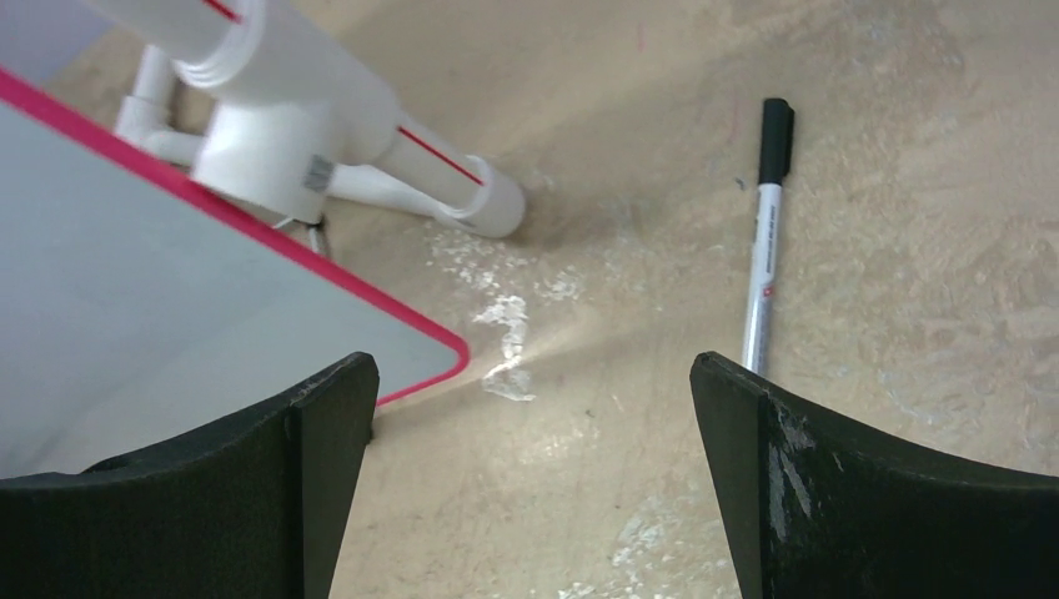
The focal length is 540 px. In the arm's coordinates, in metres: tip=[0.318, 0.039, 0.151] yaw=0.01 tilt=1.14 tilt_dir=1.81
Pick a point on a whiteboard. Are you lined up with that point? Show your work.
Whiteboard: pixel (174, 312)
Going straight down, the gripper lands at: (657, 427)
Offset right in the picture ≈ -0.148 m
Offset up in the picture ≈ 0.038 m
Picture right, in the arm's axes = (cos(yaw), sin(yaw)) = (cos(0.01), sin(0.01)) = (1.000, 0.010)
Picture up, in the arm's axes = (-sin(yaw), cos(yaw)) = (-0.010, 1.000)
Move = offset right × picture right + offset up × picture up = -0.148 × (1.000, 0.010) + 0.038 × (-0.010, 1.000) = (-0.148, 0.037) m
Target = tip + move = (0.318, 0.039) + (-0.148, 0.037) = (0.170, 0.076) m
Distance to move = √((-0.148)² + 0.037²) = 0.153 m
Lined up (within 0.02 m)? 0.153 ≥ 0.02, so no
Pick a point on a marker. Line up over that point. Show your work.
Marker: pixel (777, 121)
Going straight down, the gripper lands at: (657, 427)
Offset right in the picture ≈ 0.070 m
Offset up in the picture ≈ 0.134 m
Picture right, in the arm's axes = (cos(yaw), sin(yaw)) = (cos(0.01), sin(0.01)) = (1.000, 0.010)
Picture up, in the arm's axes = (-sin(yaw), cos(yaw)) = (-0.010, 1.000)
Move = offset right × picture right + offset up × picture up = 0.070 × (1.000, 0.010) + 0.134 × (-0.010, 1.000) = (0.069, 0.135) m
Target = tip + move = (0.318, 0.039) + (0.069, 0.135) = (0.387, 0.174) m
Distance to move = √(0.069² + 0.135²) = 0.152 m
Already lined up (within 0.02 m)? 0.152 ≥ 0.02, so no
